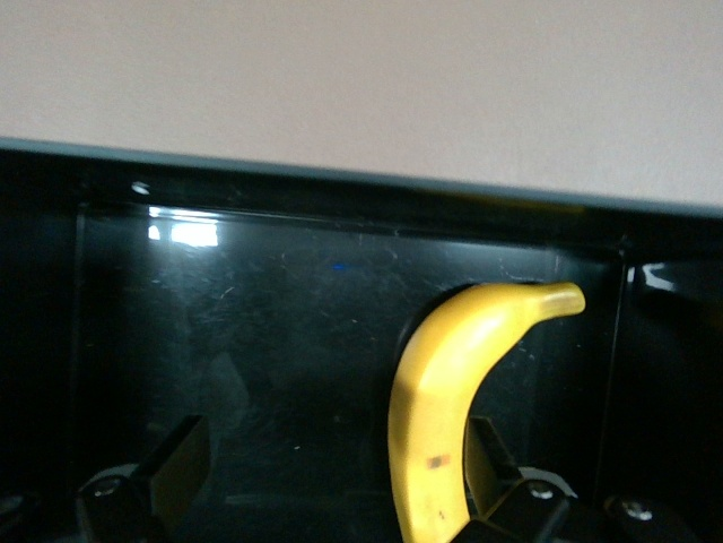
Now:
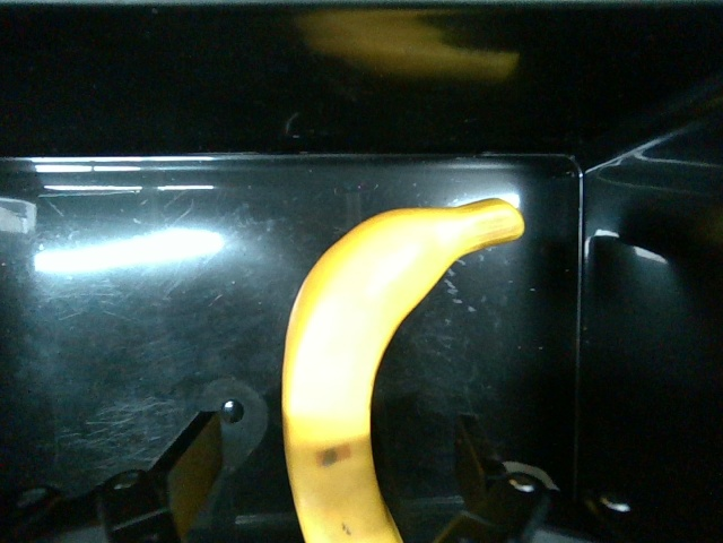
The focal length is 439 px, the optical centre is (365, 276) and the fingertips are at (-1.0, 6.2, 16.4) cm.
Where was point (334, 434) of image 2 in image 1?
[440, 447]
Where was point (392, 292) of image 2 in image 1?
[489, 348]
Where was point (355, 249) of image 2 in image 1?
[465, 314]
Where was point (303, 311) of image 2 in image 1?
[422, 356]
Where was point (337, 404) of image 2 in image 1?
[444, 426]
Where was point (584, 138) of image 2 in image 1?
[633, 245]
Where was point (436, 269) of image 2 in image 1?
[520, 332]
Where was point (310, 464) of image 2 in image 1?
[420, 467]
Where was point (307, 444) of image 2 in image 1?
[420, 452]
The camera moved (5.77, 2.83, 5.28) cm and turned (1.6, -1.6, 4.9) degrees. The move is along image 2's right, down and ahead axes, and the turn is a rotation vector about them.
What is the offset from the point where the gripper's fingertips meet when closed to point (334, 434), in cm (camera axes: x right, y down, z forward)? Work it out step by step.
In image 1: (440, 447)
Lens distortion: small
Corrected for the turn = (440, 447) rotated by (-1.6, 1.6, -4.9) degrees = (469, 455)
Shift in x = 469 - 334 = 135 px
Pixels from centre = 469 - 365 = 104 px
Depth = (focal length · move right - pixels from centre · move ahead) / shift = (439 · 5.77 - 104 · 5.28) / 135 = (2533.03 - 549.12) / 135 = 1983.91 / 135 = 14.7 cm
Right of the camera = (x - centre x) · depth / focal length = (334 - 365) · 14.7 / 439 = -1.0 cm
Down from the camera = (y - centre y) · depth / focal length = (434 - 276) · 14.7 / 439 = 5.3 cm
From the fingertips = (right, down, depth) - fingertips = (-1.0, 5.3, 14.7) - (-1.0, 6.2, 16.4) = (0.0, -0.9, -1.7) cm
Would closing now pinch that exact spot? maybe
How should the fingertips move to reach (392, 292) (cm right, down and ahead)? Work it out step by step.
In image 1: (489, 348)
Lens distortion: small
Corrected for the turn = (489, 348) rotated by (-1.6, 1.6, -4.9) degrees = (509, 350)
Shift in x = 509 - 392 = 117 px
Pixels from centre = 509 - 365 = 144 px
Depth = (focal length · move right - pixels from centre · move ahead) / shift = (439 · 5.77 - 144 · 5.28) / 117 = (2533.03 - 760.32) / 117 = 1772.71 / 117 = 15.2 cm
Right of the camera = (x - centre x) · depth / focal length = (392 - 365) · 15.2 / 439 = 0.9 cm
Down from the camera = (y - centre y) · depth / focal length = (292 - 276) · 15.2 / 439 = 0.6 cm
From the fingertips = (right, down, depth) - fingertips = (0.9, 0.6, 15.2) - (-1.0, 6.2, 16.4) = (1.9, -5.6, -1.2) cm
Would closing now pinch that exact spot? no
